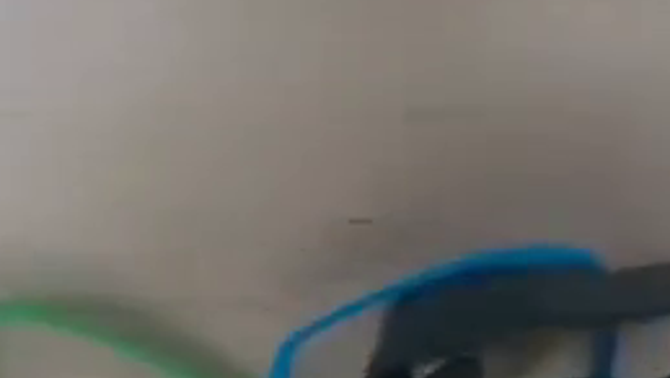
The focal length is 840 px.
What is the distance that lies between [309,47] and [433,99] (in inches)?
0.70

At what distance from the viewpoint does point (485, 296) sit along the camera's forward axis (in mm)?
122

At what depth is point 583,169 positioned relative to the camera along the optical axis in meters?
0.117

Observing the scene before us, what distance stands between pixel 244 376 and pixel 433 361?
3.0 cm

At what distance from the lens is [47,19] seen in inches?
4.72

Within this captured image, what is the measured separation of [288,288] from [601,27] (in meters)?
0.058

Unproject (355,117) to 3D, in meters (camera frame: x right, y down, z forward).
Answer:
(0.003, -0.010, 0.119)

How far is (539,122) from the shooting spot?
0.382 feet

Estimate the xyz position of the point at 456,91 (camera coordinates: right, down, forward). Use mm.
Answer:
(17, -13, 117)

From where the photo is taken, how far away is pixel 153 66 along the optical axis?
0.120 metres

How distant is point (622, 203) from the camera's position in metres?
0.118

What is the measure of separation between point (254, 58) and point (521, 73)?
1.41 inches

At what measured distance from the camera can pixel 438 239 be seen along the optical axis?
122 millimetres

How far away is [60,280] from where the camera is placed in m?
0.129

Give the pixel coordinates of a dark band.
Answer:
(580, 306)
